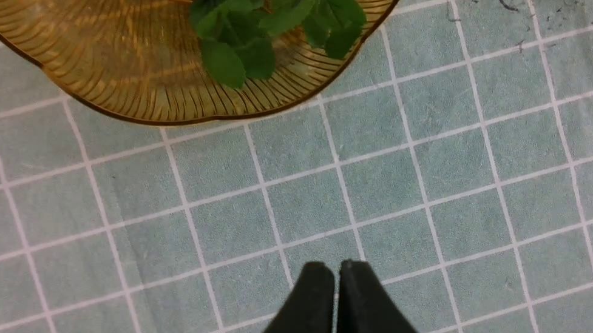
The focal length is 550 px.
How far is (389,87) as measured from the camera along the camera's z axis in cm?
33.1

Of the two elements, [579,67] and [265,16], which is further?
[579,67]

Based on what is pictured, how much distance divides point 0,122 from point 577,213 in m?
0.351

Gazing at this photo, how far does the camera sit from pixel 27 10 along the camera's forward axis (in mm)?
307

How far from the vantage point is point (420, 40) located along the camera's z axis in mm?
330

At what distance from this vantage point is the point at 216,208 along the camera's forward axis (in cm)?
33.2

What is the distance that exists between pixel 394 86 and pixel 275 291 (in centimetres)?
14.5

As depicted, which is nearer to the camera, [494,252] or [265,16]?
[265,16]

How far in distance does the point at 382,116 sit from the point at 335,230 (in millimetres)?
76

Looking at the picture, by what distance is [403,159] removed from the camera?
334 mm

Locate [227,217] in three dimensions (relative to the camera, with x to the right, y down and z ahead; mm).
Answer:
(-42, 31, 333)

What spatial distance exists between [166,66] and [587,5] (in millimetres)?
258

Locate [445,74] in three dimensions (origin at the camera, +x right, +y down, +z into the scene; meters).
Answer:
(0.091, -0.056, 0.333)

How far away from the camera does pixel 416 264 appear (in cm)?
33.7

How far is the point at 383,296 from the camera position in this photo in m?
0.097

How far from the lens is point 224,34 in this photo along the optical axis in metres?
0.291

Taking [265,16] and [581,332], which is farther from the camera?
[581,332]

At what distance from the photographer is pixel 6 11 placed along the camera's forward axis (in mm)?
297

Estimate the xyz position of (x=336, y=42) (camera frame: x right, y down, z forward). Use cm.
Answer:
(2.2, -6.8, 30.0)

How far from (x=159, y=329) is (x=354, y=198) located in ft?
0.464
